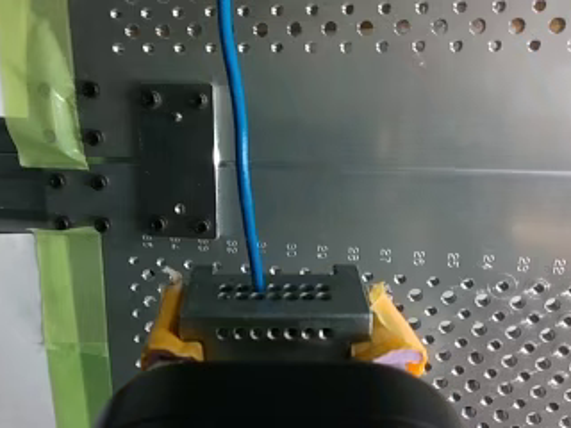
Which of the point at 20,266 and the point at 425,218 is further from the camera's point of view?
the point at 20,266

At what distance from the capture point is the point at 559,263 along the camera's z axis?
325 mm

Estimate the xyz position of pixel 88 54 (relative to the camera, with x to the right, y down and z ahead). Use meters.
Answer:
(-0.124, -0.100, 0.337)

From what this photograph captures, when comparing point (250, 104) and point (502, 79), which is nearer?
point (502, 79)

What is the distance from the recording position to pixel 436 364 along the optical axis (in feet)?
1.155

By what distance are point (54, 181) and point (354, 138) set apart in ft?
0.669

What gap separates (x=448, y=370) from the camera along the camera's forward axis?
1.155 ft

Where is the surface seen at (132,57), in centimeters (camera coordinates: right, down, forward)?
(-9.5, -9.7, 33.3)

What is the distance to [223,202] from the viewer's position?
348 millimetres

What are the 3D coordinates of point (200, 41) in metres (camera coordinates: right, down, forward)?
(-0.051, -0.103, 0.325)

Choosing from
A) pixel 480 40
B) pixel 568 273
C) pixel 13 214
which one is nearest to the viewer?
pixel 480 40

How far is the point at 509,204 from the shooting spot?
321 mm

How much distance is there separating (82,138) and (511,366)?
313 millimetres

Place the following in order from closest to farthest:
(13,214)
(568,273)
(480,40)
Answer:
(480,40) → (568,273) → (13,214)

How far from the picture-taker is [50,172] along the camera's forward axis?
14.30 inches

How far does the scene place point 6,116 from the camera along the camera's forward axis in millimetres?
350

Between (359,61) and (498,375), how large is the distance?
0.707ft

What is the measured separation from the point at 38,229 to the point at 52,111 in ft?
0.279

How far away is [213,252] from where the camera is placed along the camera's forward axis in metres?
0.358

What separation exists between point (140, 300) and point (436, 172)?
0.217 meters

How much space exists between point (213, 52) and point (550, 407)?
12.15 inches

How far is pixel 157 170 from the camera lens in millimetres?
346

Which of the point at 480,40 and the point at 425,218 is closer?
the point at 480,40
